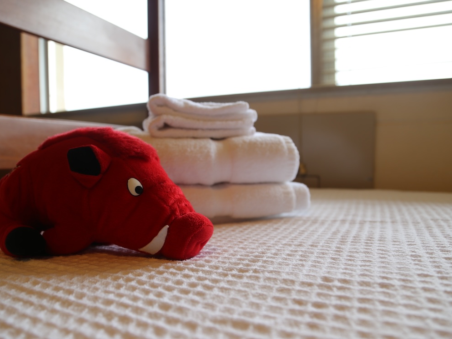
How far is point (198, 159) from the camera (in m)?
0.735
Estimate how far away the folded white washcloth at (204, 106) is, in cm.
75.4
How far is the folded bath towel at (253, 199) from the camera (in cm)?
73.2
